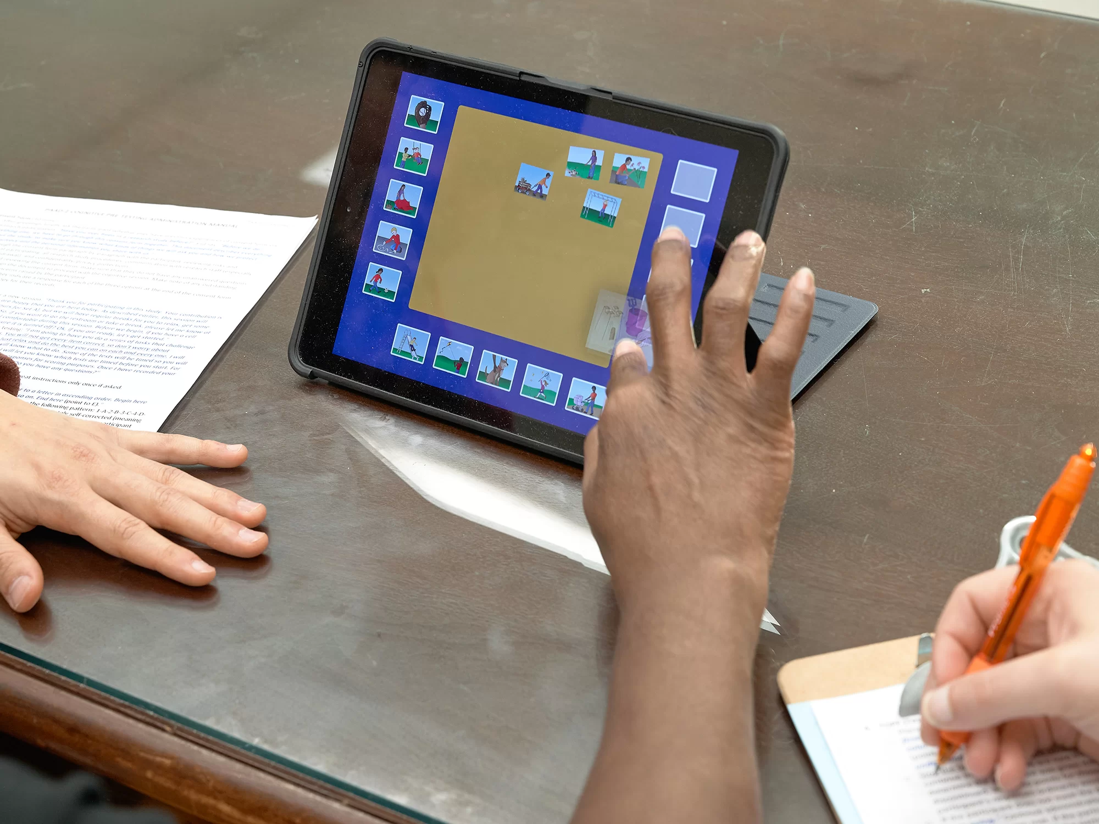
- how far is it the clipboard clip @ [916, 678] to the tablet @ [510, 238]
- 32.4 cm
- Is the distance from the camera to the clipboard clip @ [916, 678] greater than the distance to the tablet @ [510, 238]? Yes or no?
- No
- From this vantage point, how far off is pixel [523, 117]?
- 76.2 cm
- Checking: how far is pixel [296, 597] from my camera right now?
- 70.3 cm
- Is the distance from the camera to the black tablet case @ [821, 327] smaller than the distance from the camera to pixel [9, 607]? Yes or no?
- No
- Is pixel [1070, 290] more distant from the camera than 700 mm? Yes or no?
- Yes
